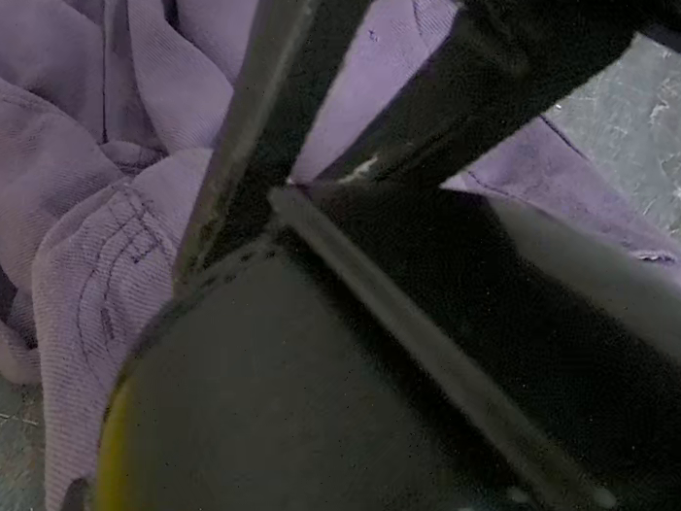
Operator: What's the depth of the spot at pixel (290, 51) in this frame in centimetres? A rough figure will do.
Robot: 8 cm
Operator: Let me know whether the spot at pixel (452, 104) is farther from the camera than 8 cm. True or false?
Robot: True
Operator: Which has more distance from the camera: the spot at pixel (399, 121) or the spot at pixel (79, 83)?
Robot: The spot at pixel (79, 83)
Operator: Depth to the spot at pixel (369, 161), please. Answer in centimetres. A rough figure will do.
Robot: 12 cm
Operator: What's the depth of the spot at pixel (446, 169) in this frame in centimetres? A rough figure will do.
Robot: 12 cm
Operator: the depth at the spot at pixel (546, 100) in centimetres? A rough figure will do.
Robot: 11 cm
